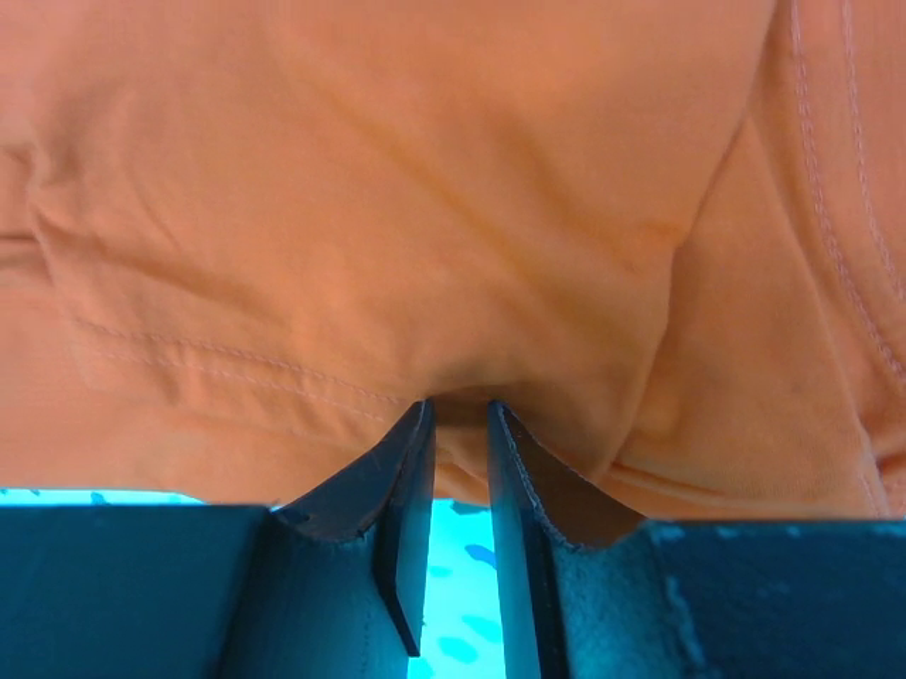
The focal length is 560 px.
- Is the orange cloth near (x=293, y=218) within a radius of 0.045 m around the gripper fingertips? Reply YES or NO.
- NO.
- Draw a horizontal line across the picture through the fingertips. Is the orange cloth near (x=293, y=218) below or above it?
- Above.
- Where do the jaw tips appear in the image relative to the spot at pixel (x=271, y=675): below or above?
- Above.
